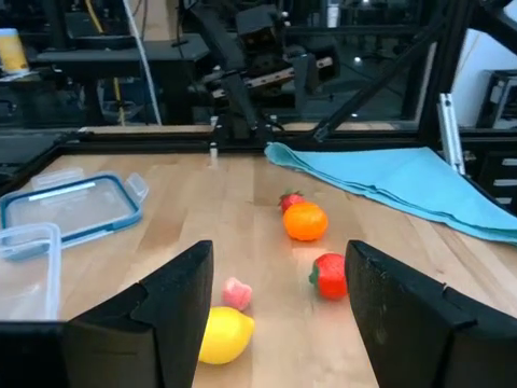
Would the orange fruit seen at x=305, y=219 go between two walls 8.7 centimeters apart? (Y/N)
Y
